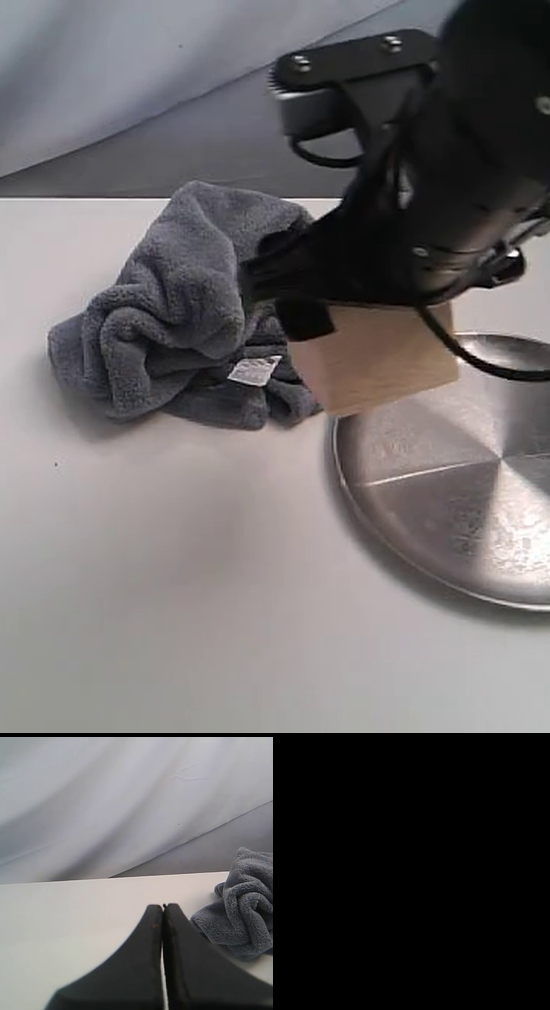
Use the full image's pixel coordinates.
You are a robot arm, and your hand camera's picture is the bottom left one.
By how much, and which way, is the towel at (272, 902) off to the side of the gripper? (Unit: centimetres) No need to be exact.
In the left-right direction, the towel at (272, 902) is displaced from the claw by 12 cm to the right.
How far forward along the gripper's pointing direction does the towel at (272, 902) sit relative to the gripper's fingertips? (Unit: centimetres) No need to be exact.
The approach depth from the fingertips to the towel at (272, 902) is about 18 cm.
